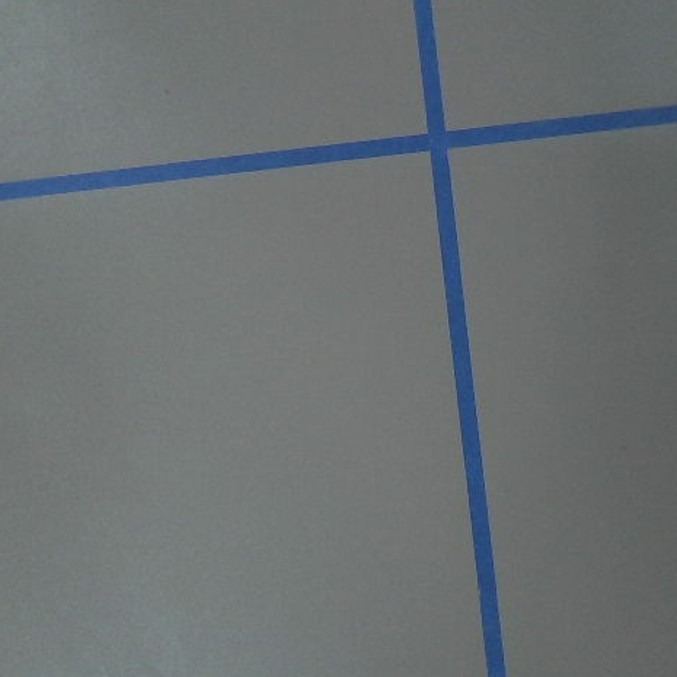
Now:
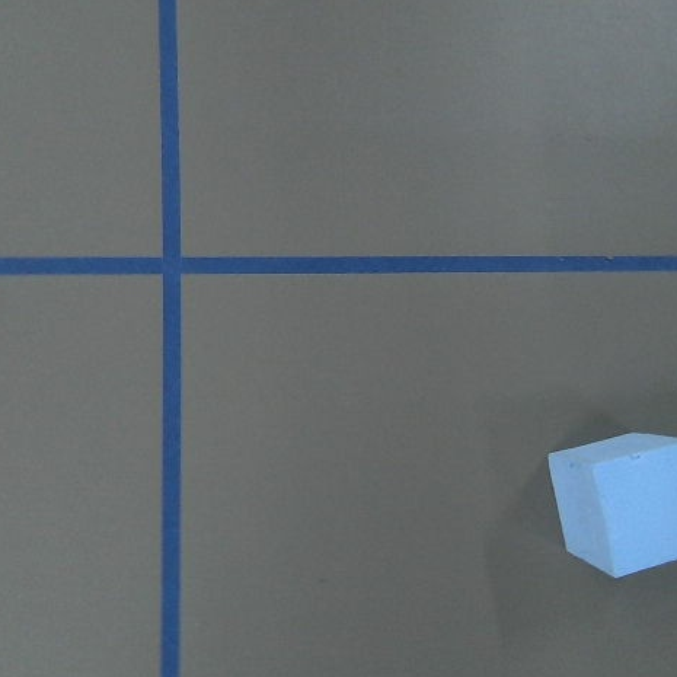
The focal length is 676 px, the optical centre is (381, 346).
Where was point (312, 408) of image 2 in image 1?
[594, 270]
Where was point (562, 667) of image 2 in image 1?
out of view
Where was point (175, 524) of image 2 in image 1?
[469, 396]
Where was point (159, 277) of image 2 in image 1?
[427, 153]
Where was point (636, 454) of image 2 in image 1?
out of view
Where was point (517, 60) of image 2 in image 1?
out of view
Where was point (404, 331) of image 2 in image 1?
out of view
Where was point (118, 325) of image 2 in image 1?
[394, 205]
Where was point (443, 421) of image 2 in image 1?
out of view
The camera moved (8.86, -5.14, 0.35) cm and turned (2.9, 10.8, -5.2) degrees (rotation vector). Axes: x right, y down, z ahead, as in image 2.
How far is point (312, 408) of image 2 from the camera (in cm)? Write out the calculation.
Match in image 1: (594, 270)
Lens distortion: small
Corrected for the turn = (594, 270) rotated by (-2.9, -10.8, 5.2) degrees = (464, 320)
Disparity in x = 464 - 312 = 152 px
Pixels from centre = 464 - 381 = 83 px
Depth = (focal length × move right - pixels from centre × move ahead) / disparity = (676 × 8.86 - 83 × 0.35) / 152 = (5989.36 - 29.05) / 152 = 5960.31 / 152 = 39.2 cm
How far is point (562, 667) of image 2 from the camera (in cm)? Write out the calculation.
Match in image 1: out of view, so can't triangulate
Estimated depth ≈ 40.8 cm
